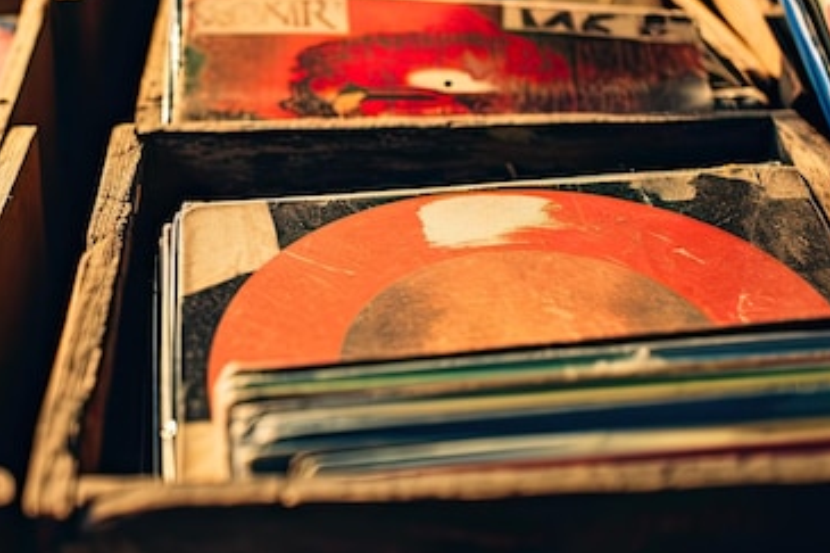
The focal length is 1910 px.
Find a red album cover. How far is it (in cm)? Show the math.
Location: (421, 55)
Edges: (171, 51), (703, 64)
Size in the image = √((703 - 171)² + (64 - 51)²) = 532 px
Actual size ≈ 30.7 cm
Depth = focal length × actual size / size in the image = 1910 × 30.7 / 532 = 110.2 cm
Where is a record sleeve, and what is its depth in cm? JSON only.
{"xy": [490, 274], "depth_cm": 89.2}
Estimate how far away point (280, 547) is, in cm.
72.1
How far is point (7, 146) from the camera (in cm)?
95.8
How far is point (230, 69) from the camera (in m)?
1.075
